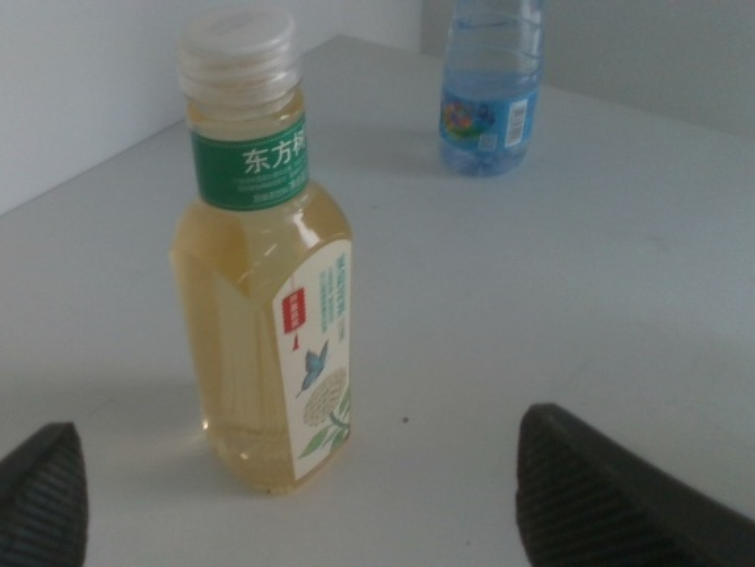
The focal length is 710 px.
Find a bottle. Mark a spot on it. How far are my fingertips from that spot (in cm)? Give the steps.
Where the fingertips would meet: at (307, 468), depth ≈ 11.9 cm
Bottle: at (263, 237), depth ≈ 23.9 cm
Forward = object depth - fingertip depth = 23.9 - 11.9 = 12.0 cm
Right of the fingertips ≈ -1.1 cm
Down from the fingertips ≈ -4.6 cm
Straight-line distance = sqrt(forward^2 + right^2 + down^2) = sqrt(12.0^2 + (-1.1)^2 + (-4.6)^2) = 12.9 cm
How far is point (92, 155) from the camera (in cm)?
57.2
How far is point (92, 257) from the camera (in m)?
0.49
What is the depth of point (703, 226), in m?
0.46
